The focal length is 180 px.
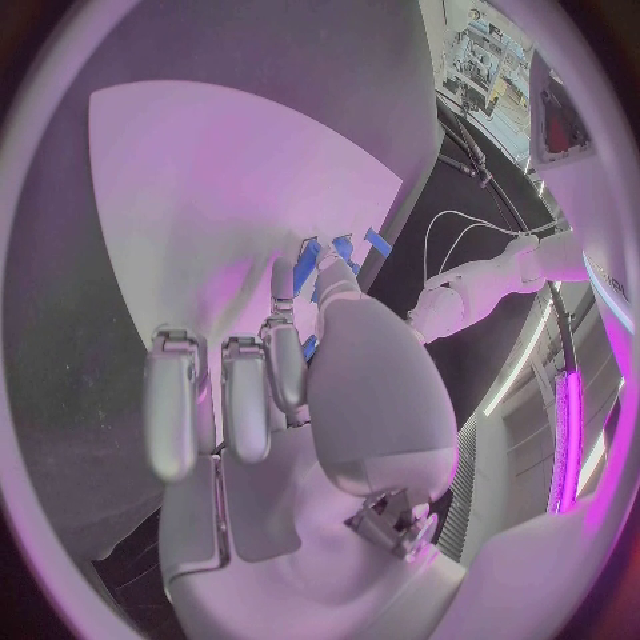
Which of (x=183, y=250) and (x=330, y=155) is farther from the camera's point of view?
(x=330, y=155)

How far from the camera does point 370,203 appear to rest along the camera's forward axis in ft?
0.708

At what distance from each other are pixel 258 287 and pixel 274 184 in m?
0.064

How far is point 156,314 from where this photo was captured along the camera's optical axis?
0.236 ft

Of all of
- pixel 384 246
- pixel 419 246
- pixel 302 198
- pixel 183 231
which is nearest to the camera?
pixel 183 231

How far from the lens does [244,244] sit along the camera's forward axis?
10.0 cm

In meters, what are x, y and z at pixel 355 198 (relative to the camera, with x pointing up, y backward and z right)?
(0.105, -0.175, 0.046)

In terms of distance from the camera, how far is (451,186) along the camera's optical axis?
0.479m

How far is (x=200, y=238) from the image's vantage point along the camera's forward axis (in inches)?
2.89

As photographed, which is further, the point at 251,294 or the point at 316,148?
the point at 251,294

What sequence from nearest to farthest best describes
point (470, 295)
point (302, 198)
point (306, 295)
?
point (302, 198) → point (306, 295) → point (470, 295)

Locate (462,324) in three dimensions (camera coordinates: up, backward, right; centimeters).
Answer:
(-1.0, -32.9, 34.1)

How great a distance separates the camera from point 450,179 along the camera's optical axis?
47.5 centimetres

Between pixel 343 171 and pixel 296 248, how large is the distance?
0.068 m

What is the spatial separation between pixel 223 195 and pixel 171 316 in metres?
0.059

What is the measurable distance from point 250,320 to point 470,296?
44.7 centimetres

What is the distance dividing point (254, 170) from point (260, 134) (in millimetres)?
15

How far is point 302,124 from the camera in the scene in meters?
0.078

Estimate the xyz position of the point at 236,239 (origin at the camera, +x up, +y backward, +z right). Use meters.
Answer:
(0.036, -0.093, -0.043)

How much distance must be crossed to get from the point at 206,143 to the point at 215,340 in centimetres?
10.8

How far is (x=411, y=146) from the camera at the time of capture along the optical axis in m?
0.221

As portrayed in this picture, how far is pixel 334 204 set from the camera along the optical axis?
0.151 metres

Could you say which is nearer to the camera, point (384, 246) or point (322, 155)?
point (322, 155)
